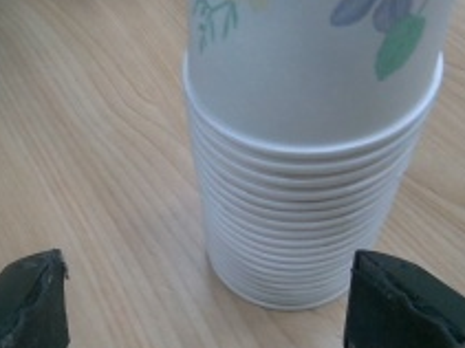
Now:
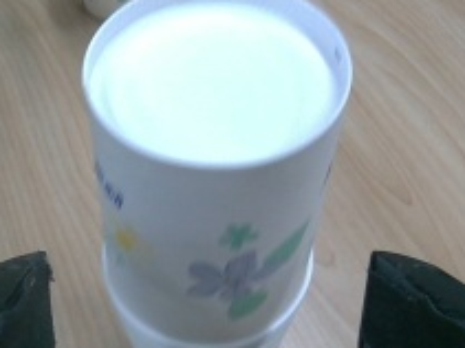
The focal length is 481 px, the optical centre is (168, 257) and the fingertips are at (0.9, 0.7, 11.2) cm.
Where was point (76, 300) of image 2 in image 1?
[134, 229]
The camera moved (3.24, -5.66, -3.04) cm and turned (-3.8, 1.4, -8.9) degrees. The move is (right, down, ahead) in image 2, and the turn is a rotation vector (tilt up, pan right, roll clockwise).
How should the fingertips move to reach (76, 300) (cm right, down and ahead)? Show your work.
In image 1: (134, 229)
Lens distortion: small
With the camera's turn undone = (134, 229) rotated by (3.8, -1.4, 8.9) degrees = (129, 191)
Disparity in y = 191 - 300 = -109 px
Pixels from centre = 191 - 257 = -66 px
Depth = (focal length * move down - pixels from centre * move ahead) / disparity = (481 * (-5.66) - (-66) * (-3.04)) / (-109) = (-2722.46 - 200.64) / (-109) = -2923.1 / (-109) = 26.8 cm
Right of the camera = (x - centre x) * depth / focal length = (76 - 168) * 26.8 / 481 = -5.1 cm
Down from the camera = (y - centre y) * depth / focal length = (300 - 257) * 26.8 / 481 = 2.4 cm
Offset = (right, down, depth) - fingertips = (-5.1, 2.4, 26.8) - (0.9, 0.7, 11.2) = (-6.0, 1.7, 15.6) cm
Between the fingers? no
